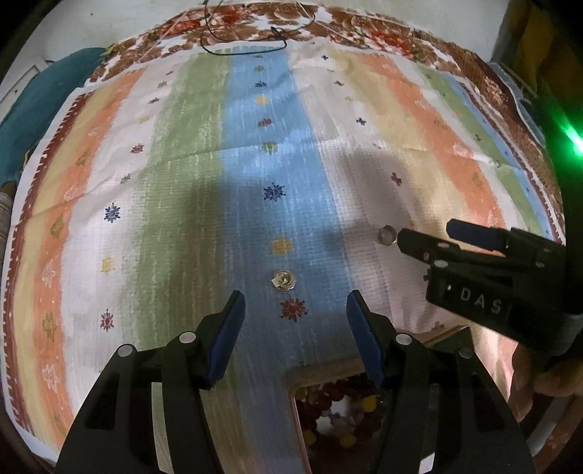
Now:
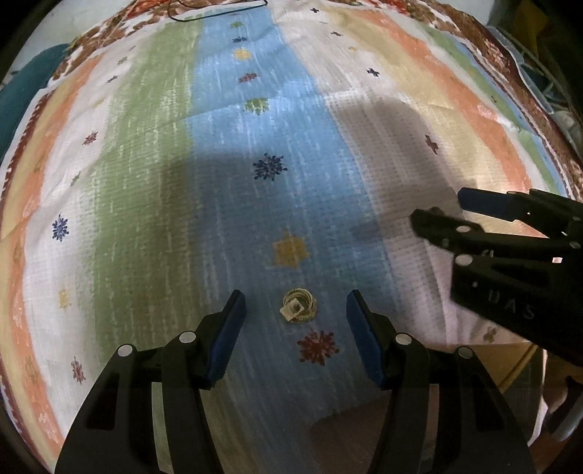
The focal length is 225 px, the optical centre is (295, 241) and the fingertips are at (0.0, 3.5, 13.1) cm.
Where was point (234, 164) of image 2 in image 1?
[251, 187]
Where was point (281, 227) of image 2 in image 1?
[278, 231]
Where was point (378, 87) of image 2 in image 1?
[361, 135]
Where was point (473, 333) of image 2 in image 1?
[420, 323]
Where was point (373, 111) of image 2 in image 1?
[352, 155]
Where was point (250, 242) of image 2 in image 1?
[257, 239]
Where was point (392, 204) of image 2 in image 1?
[354, 222]
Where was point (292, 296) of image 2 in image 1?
[280, 273]
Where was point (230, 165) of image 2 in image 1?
[248, 187]
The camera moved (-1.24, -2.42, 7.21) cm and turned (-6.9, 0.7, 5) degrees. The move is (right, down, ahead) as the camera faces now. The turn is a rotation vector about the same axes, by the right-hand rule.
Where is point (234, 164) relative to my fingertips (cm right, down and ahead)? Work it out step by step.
Same point in image 1: (251, 187)
Lens distortion: small
With the camera's turn undone = (251, 187) rotated by (6.9, -0.7, -5) degrees = (241, 162)
Parallax in x = 241 − 234 = 7 px, too small to triangulate
Depth ≈ 14.1 cm
Right of the camera ≈ -4.1 cm
Down from the camera ≈ -5.2 cm
Offset = (right, down, depth) − fingertips = (-4.1, -5.2, 14.1) − (0.0, 3.5, 13.1) = (-4.1, -8.7, 1.0) cm
Would closing now pinch that exact spot? no
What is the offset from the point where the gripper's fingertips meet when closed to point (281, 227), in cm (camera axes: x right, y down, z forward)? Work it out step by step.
Same point in image 1: (278, 231)
Lens distortion: small
With the camera's turn undone = (278, 231) rotated by (6.9, -0.7, -5) degrees = (273, 205)
Parallax in y = 205 − 227 = -22 px
Pixels from centre = 205 − 241 = -36 px
Depth = (focal length × move down − pixels from centre × move ahead) / parallax = (225 × (-2.42) − (-36) × 7.21) / (-22) = (-544.5 − (-259.56)) / (-22) = -284.94 / (-22) = 13.0 cm
Right of the camera = (x − centre x) × depth / focal length = (281 − 295) × 13.0 / 225 = -0.8 cm
Down from the camera = (y − centre y) × depth / focal length = (227 − 241) × 13.0 / 225 = -0.8 cm
Offset = (right, down, depth) − fingertips = (-0.8, -0.8, 13.0) − (0.0, 3.5, 13.1) = (-0.8, -4.3, -0.1) cm
Would closing now pinch that exact spot? no
